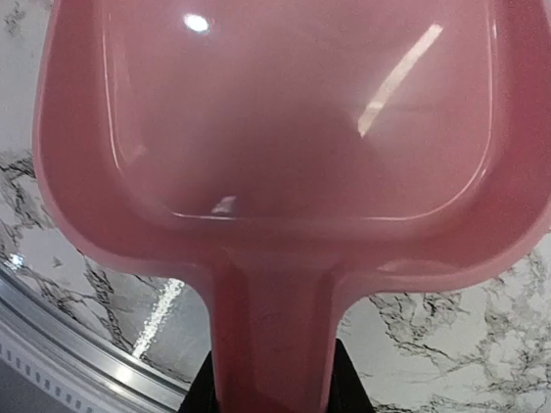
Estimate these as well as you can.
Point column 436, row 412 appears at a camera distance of 181mm.
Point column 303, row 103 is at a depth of 93mm.
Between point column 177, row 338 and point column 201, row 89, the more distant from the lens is point column 177, row 338.
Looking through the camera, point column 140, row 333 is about 170mm away.
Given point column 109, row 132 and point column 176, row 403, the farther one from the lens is point column 176, row 403.
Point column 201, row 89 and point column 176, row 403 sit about 200mm from each other.
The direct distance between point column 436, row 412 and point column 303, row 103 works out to 215mm.
